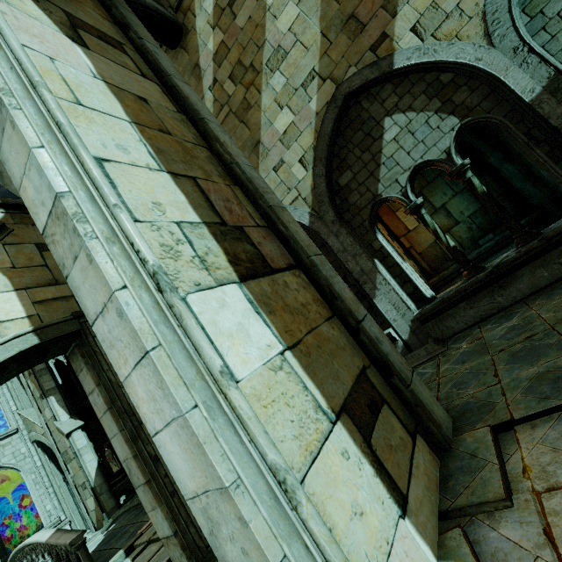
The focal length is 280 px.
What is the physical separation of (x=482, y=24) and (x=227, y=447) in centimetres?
728

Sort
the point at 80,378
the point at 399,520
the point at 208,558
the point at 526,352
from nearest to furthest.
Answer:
the point at 399,520
the point at 526,352
the point at 208,558
the point at 80,378

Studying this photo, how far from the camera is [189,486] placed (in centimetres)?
165

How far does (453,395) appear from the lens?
12.3ft

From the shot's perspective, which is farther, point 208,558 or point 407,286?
point 407,286

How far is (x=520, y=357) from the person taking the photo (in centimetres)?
353

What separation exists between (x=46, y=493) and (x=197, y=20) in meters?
25.2

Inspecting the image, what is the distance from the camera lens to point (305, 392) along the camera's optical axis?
211cm

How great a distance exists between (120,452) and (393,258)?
6427 mm

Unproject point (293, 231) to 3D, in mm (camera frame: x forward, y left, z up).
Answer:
(3574, -162, 631)

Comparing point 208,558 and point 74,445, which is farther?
point 74,445

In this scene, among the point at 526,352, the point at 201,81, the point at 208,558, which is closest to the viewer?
the point at 526,352

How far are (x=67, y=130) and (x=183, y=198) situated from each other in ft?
3.04

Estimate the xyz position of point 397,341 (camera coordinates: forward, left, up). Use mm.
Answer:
(6156, -2549, -1318)

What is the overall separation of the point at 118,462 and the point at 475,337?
157 feet

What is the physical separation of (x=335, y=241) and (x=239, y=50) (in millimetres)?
5522

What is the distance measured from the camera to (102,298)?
5.93 ft

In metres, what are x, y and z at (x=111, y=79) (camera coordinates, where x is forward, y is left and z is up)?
(3.10, 1.87, 2.23)

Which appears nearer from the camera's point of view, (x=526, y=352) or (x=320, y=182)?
(x=526, y=352)

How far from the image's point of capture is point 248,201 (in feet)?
11.7

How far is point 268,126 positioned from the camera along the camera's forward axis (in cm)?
710

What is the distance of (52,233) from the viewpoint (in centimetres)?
201

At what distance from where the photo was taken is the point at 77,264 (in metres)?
1.90
